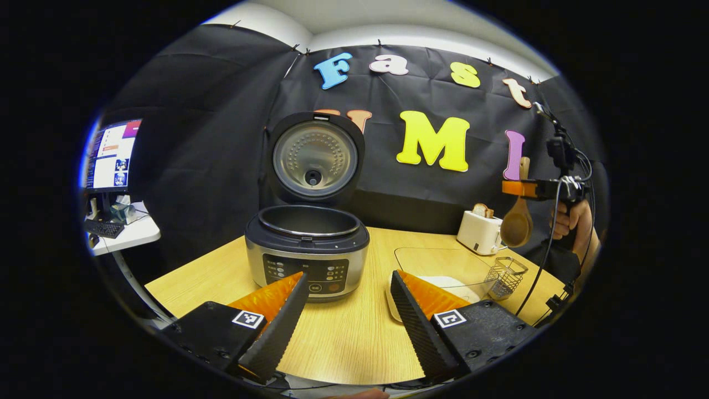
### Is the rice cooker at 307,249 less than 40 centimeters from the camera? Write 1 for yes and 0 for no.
1

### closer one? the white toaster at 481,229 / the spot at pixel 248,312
For the white toaster at 481,229 versus the spot at pixel 248,312, closer to the camera is the spot at pixel 248,312.

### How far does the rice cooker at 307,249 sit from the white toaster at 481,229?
Measured in 3D, the distance from the white toaster at 481,229 to the rice cooker at 307,249 is 61.6 centimeters.

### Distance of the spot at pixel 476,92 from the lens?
Seen from the camera, the spot at pixel 476,92 lies at a depth of 55.5 centimeters.

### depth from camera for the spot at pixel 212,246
The camera sees the spot at pixel 212,246 at a depth of 64.6 centimeters.

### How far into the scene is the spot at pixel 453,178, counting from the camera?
The image puts the spot at pixel 453,178 at a depth of 66.4 centimeters.

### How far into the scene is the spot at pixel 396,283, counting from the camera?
The spot at pixel 396,283 lies at roughly 12.6 centimeters from the camera.

